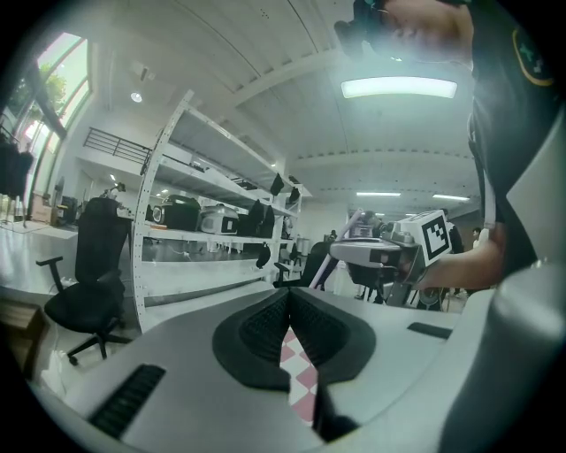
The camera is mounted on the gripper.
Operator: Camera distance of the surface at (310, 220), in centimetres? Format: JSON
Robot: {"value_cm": 570.1}
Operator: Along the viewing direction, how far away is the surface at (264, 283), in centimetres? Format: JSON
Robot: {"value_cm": 232.8}
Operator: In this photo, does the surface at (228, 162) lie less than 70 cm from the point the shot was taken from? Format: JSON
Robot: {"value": false}
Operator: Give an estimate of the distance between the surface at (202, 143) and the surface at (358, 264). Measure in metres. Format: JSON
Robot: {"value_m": 1.494}
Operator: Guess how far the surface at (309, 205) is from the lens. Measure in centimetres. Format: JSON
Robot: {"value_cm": 574.9}
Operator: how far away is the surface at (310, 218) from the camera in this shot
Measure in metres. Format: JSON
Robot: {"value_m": 5.708}
